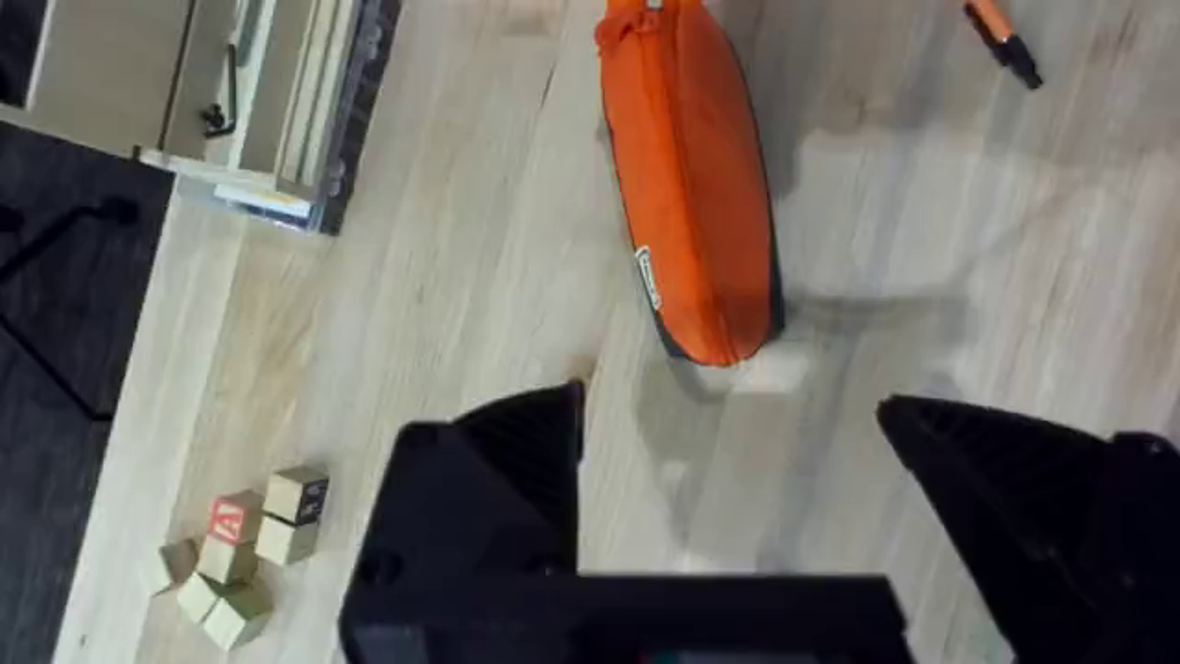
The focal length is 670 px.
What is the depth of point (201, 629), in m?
0.551
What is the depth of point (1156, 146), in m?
0.367
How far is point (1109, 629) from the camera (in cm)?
12.1
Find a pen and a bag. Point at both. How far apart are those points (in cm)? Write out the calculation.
Pen: pixel (1007, 35), depth ≈ 38.4 cm
Bag: pixel (697, 185), depth ≈ 35.1 cm
Offset across the image ≈ 20.6 cm
Depth offset = 38.4 - 35.1 = 3.3 cm
Distance = √(offset across the image² + depth offset²) = √(20.6² + 3.3²) = 20.9 cm
